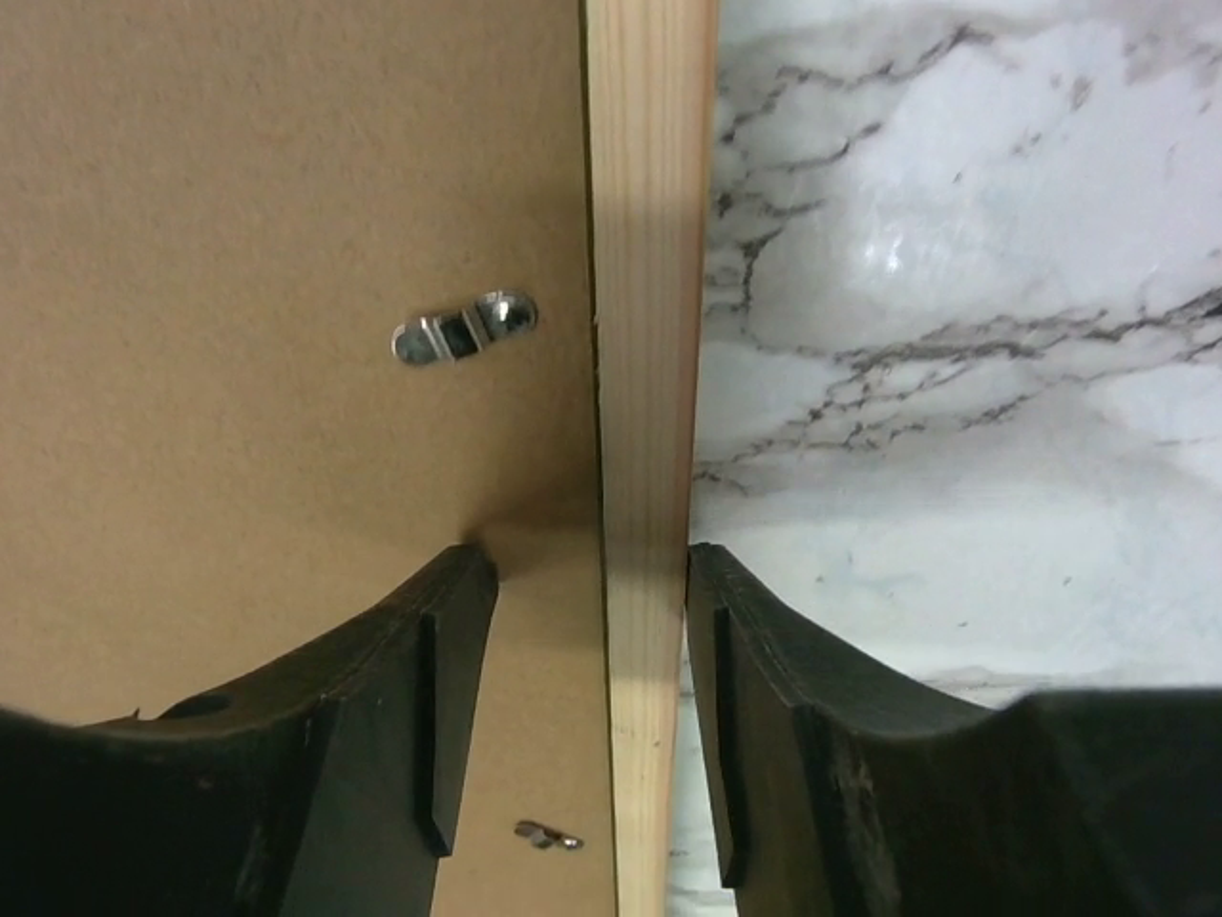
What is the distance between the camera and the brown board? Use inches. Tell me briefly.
The brown board has a depth from the camera of 4.3 in.
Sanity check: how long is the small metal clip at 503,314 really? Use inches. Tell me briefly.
The longest visible dimension of the small metal clip at 503,314 is 1.0 in.
